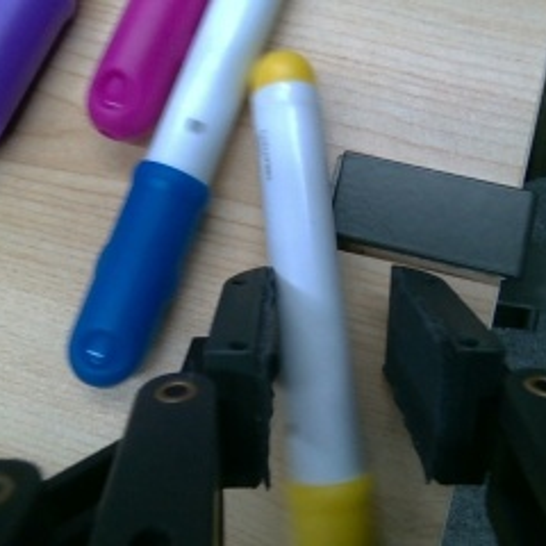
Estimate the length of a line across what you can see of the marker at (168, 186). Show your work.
Actual span ≈ 1.6 cm
Opposite edges: (135, 174), (205, 200)
Span in pixels = √((205 - 135)² + (200 - 174)²) = 75 px
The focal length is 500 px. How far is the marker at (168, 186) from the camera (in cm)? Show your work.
Depth = focal length · actual span / span in pixels = 500 · 1.6 / 75 = 10.7 cm
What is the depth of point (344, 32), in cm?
12.1
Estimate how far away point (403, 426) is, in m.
0.11
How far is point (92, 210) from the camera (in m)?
0.12
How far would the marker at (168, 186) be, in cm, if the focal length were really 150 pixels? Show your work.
Depth = focal length · actual span / span in pixels = 150 · 1.6 / 75 = 3.2 cm
